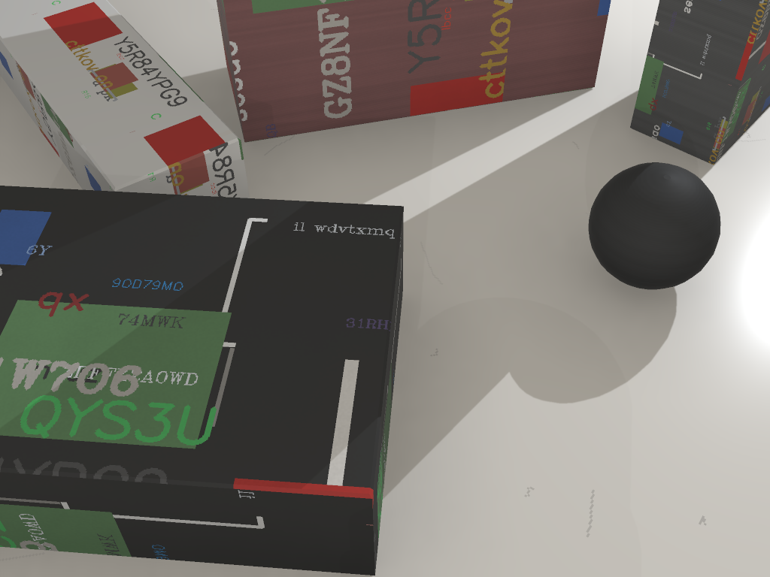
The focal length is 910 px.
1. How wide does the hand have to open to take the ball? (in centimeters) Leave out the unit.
4
